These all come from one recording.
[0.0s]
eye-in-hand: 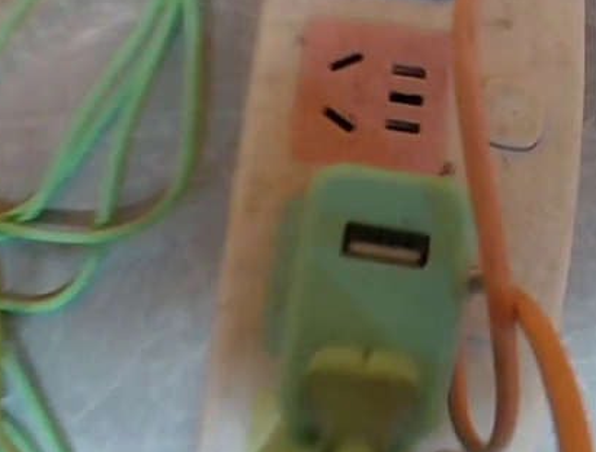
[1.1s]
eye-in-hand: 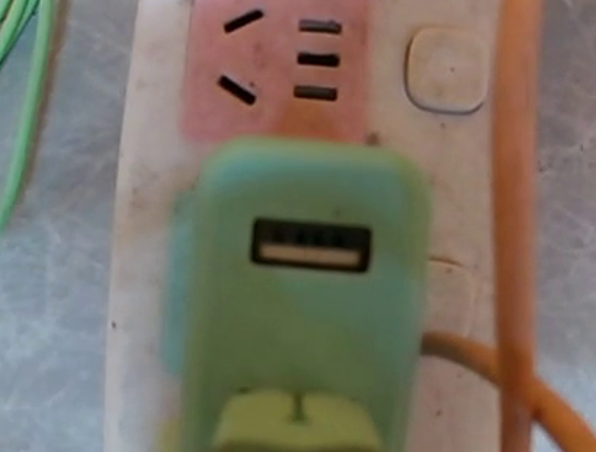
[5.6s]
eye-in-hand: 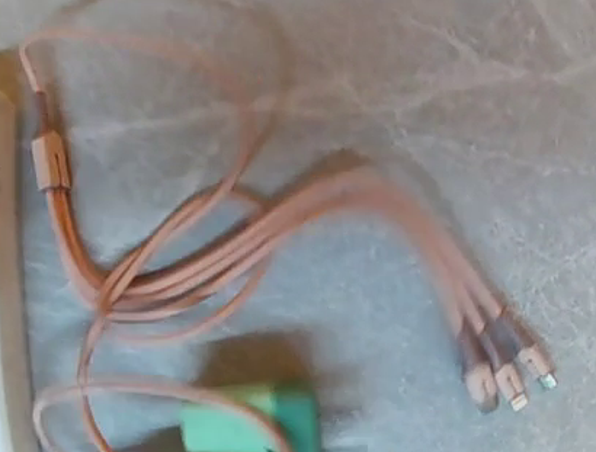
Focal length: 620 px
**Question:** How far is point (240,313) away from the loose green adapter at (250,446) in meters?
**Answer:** 0.052 m

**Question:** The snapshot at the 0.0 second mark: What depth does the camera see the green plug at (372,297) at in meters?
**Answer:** 0.086 m

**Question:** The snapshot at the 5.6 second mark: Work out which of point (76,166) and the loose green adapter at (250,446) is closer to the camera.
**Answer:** The loose green adapter at (250,446)

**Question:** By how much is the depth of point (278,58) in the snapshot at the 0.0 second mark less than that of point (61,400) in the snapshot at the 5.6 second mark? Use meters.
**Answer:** 0.083 m

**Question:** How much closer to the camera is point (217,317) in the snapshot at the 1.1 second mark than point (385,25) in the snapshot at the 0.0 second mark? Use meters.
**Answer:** 0.058 m

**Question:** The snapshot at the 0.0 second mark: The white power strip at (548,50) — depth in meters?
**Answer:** 0.128 m

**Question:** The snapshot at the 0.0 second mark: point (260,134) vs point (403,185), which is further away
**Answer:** Point (260,134)

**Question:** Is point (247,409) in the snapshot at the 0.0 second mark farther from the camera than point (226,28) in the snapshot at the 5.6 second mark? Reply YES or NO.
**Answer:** NO

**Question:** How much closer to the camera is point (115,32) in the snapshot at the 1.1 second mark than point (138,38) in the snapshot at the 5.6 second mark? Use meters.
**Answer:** 0.099 m

